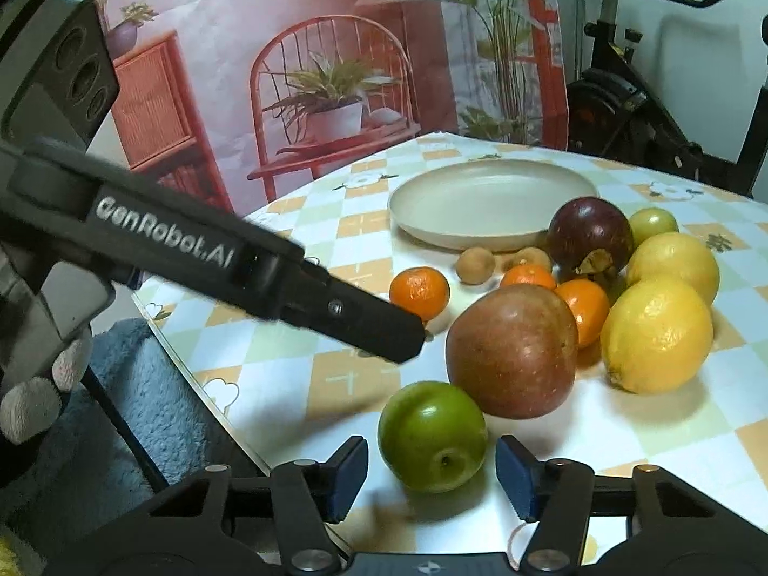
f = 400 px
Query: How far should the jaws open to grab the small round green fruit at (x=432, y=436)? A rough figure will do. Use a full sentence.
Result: The breadth of the small round green fruit at (x=432, y=436) is about 4 centimetres.
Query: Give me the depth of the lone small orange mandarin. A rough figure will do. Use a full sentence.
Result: From the lens, the lone small orange mandarin is about 24 centimetres away.
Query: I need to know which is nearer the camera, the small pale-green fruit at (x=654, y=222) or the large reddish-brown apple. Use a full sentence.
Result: Of the two, the small pale-green fruit at (x=654, y=222) and the large reddish-brown apple, the one nearest the camera is the large reddish-brown apple.
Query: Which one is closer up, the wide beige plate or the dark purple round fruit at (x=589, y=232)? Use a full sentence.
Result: In the comparison between the wide beige plate and the dark purple round fruit at (x=589, y=232), the closer to the camera is the dark purple round fruit.
